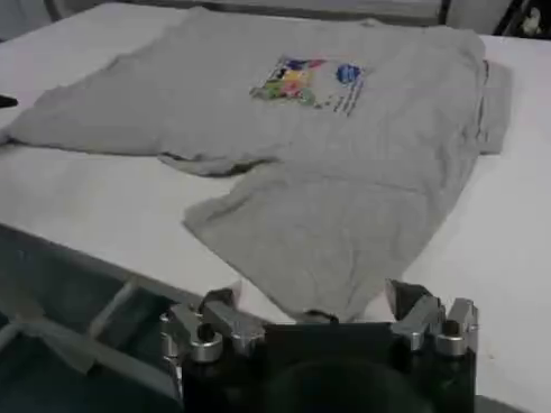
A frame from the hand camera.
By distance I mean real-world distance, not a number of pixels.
The point at <233, 115> and the point at <52, 73>: distance?

Approximately 0.338 metres

closest to cam between the point at <359, 262> and the point at <52, 73>?

The point at <359, 262>

Based on this photo, what's the distance between the point at <86, 311> and the point at <31, 159>?

Approximately 0.820 metres

